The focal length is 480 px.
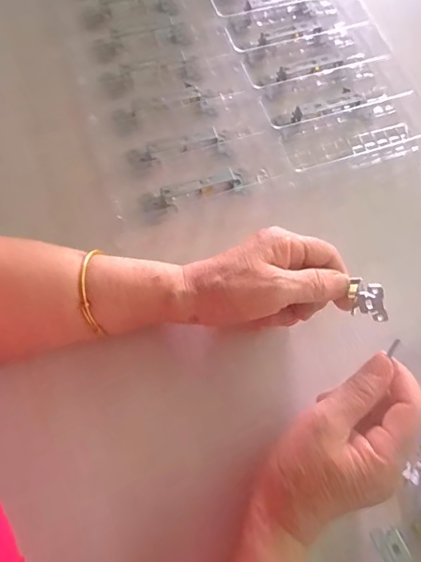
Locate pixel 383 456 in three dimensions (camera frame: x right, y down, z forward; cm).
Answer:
(11.0, 10.9, 30.8)

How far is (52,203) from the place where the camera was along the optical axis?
64.4cm

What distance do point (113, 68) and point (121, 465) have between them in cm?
39.0

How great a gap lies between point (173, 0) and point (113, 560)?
574mm

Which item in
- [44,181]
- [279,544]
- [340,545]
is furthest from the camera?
[44,181]

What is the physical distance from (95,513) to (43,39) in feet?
1.665

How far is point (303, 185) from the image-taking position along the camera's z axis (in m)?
0.453

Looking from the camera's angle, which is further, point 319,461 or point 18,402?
point 18,402

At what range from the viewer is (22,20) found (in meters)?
0.551

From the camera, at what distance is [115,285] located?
1.182ft

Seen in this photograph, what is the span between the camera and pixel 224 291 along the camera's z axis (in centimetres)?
34.3

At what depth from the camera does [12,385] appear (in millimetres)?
397

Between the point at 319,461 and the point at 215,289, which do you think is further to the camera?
the point at 215,289

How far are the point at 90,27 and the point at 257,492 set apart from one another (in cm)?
50.8

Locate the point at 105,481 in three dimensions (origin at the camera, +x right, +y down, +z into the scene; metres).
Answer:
(-0.080, 0.153, 0.389)

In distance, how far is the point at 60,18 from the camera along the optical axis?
546 millimetres

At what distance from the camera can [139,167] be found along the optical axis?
1.515 ft

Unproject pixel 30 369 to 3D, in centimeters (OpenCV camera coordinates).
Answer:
(-14.3, 6.8, 39.6)

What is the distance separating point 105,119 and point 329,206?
0.249 metres

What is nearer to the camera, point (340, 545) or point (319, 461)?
point (319, 461)

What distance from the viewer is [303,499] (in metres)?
0.310

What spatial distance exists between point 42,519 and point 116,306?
0.565ft

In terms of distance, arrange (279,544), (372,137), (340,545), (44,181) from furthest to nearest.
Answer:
1. (44,181)
2. (372,137)
3. (340,545)
4. (279,544)
